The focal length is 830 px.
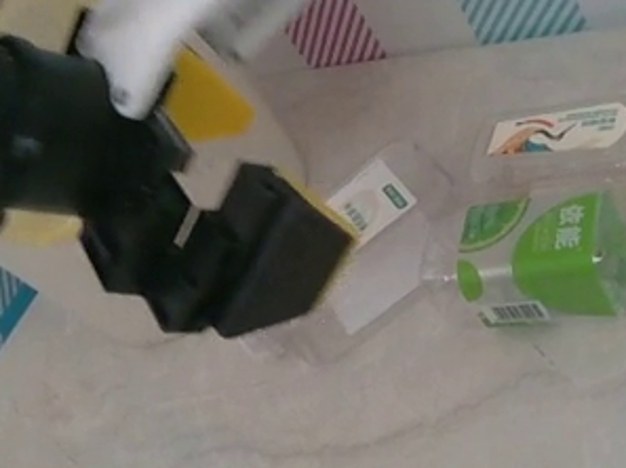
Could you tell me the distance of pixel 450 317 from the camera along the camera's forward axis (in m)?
0.48

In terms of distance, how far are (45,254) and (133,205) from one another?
272 millimetres

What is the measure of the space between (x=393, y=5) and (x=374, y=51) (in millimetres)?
58

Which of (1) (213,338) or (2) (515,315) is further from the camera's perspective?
(1) (213,338)

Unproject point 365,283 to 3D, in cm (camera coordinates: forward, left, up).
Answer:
(53.8, -3.4, -3.2)

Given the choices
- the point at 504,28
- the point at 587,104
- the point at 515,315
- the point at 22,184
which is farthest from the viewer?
the point at 504,28

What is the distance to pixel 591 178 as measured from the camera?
16.76 inches

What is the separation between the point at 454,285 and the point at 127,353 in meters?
0.31

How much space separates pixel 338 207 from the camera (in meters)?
0.53

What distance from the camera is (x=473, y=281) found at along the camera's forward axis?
41.9cm

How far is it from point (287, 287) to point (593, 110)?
23.2cm

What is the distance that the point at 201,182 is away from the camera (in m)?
0.55

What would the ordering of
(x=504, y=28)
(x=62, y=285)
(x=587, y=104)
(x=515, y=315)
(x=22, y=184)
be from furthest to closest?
(x=504, y=28)
(x=62, y=285)
(x=587, y=104)
(x=515, y=315)
(x=22, y=184)

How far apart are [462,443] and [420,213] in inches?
5.21

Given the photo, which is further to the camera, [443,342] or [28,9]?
[443,342]

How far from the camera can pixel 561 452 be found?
0.39m

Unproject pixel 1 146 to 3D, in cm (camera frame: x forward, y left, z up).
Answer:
(25.9, 9.7, 2.7)

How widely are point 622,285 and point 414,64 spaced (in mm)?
322

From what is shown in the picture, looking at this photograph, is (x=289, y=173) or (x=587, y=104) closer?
(x=587, y=104)

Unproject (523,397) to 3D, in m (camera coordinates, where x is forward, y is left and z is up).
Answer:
(0.425, -0.109, -0.085)

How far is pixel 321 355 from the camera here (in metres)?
0.52

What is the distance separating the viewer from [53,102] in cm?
26.8

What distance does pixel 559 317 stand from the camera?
1.448 ft
